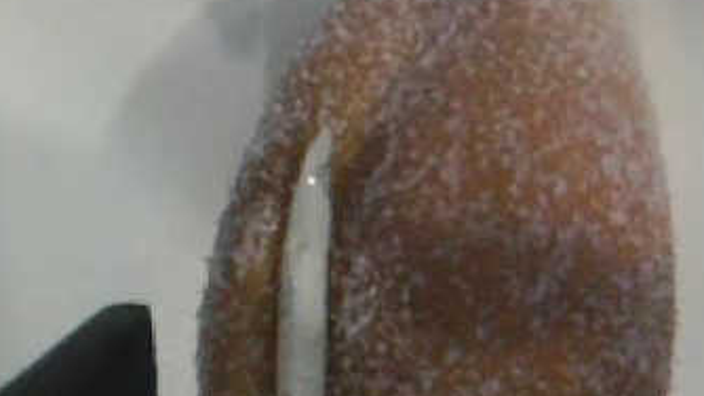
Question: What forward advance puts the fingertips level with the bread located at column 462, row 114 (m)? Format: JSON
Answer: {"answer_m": 0.014}

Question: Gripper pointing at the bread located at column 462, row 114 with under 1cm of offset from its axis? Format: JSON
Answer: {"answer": false}

